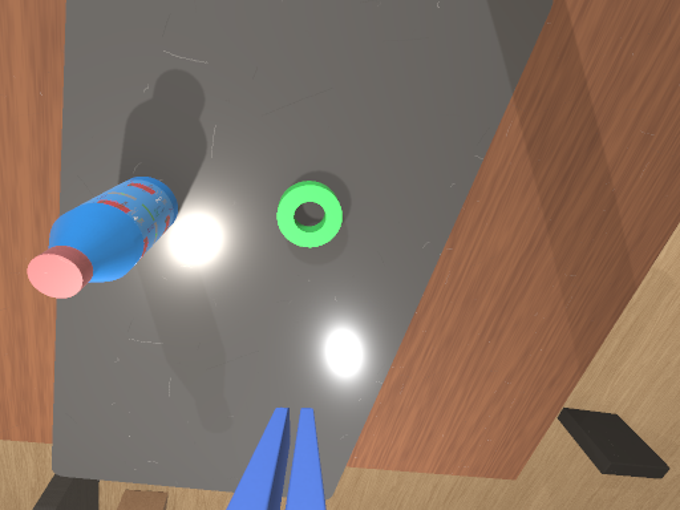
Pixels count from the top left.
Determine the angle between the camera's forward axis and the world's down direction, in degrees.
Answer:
25°.
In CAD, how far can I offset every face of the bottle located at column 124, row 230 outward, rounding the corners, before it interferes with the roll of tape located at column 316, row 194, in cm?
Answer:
10 centimetres.
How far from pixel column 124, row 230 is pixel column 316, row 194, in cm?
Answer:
17 centimetres.
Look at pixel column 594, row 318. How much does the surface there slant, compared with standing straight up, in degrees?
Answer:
90°.
